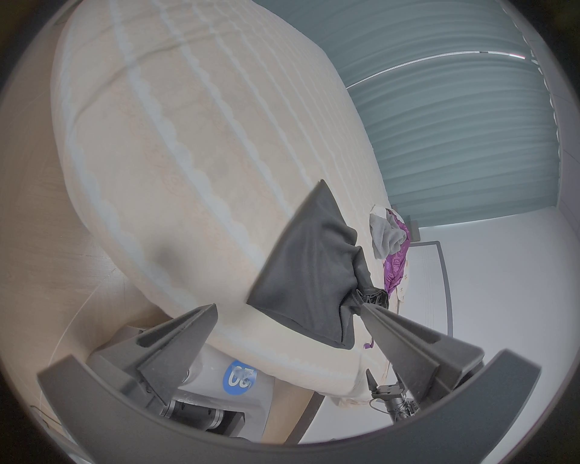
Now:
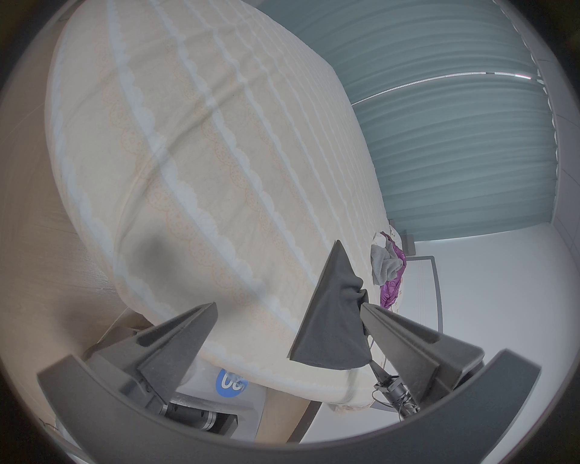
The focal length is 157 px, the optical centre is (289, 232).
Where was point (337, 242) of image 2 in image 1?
[321, 181]
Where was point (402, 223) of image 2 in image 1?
[405, 209]
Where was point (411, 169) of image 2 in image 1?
[411, 151]
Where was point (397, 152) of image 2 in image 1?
[396, 133]
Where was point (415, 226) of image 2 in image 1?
[418, 211]
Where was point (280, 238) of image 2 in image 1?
[237, 143]
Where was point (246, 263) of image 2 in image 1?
[186, 150]
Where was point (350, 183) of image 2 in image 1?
[340, 141]
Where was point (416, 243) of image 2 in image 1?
[420, 229]
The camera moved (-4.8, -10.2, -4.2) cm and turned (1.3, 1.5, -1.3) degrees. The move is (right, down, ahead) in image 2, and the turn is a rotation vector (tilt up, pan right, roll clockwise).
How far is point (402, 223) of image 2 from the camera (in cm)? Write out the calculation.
Same point in image 1: (405, 209)
Lens distortion: too large to triangulate
Estimated depth: about 164.9 cm
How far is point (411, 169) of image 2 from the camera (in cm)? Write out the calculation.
Same point in image 1: (411, 151)
Lens distortion: too large to triangulate
Estimated depth: about 123.8 cm
